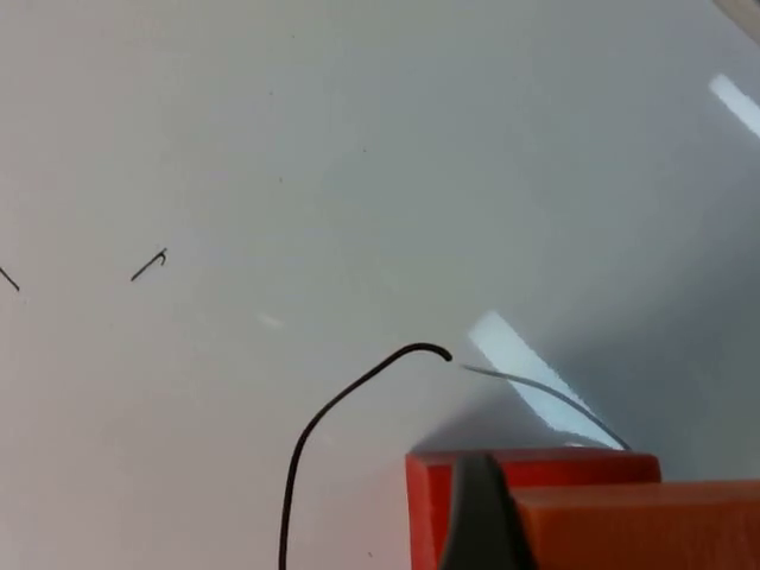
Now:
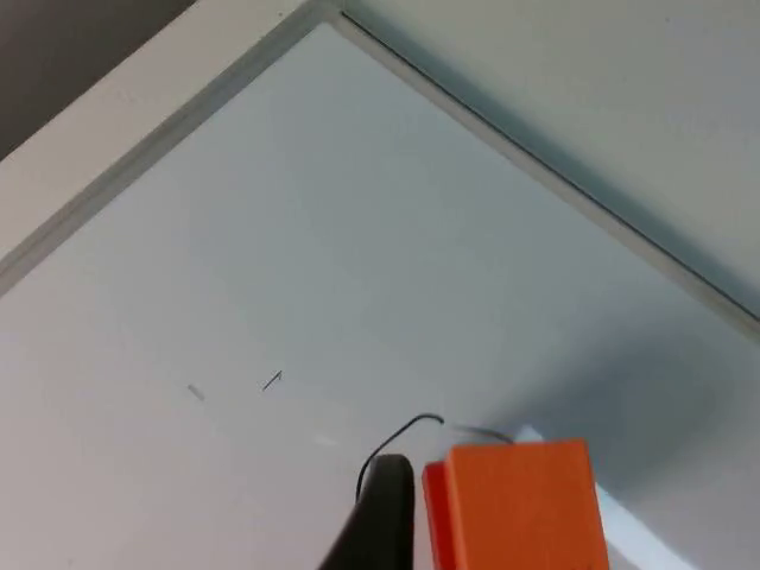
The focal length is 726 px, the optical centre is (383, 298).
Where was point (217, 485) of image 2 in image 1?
[43, 444]
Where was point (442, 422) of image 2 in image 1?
[448, 358]
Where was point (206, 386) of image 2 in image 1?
[29, 267]
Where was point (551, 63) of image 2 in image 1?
out of view
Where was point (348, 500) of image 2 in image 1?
[275, 483]
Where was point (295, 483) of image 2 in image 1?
[182, 450]
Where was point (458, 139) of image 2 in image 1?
out of view
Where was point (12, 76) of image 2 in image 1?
out of view
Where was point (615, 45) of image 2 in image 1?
out of view
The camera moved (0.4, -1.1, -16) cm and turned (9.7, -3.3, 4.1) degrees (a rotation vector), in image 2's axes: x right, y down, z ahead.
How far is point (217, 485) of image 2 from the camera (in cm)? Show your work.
Match in image 1: (43, 444)
Lens distortion: small
Corrected for the turn = (43, 444) rotated by (-9.7, 3.3, -4.1) degrees = (92, 596)
Parallax in x = 92 − 217 = -125 px
Pixels from centre = 92 − 383 = -291 px
Depth = (focal length × move right − pixels from centre × move ahead) / parallax = (726 × 0.4 − (-291) × (-16)) / (-125) = (290.4 − 4656) / (-125) = -4365.6 / (-125) = 34.9 cm
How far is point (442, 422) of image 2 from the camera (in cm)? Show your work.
Match in image 1: (448, 358)
Lens distortion: small
Corrected for the turn = (448, 358) rotated by (-9.7, 3.3, -4.1) degrees = (502, 479)
Parallax in x = 502 − 442 = 60 px
Pixels from centre = 502 − 383 = 119 px
Depth = (focal length × move right − pixels from centre × move ahead) / parallax = (726 × 0.4 − 119 × (-16)) / 60 = (290.4 − (-1904)) / 60 = 2194.4 / 60 = 36.6 cm
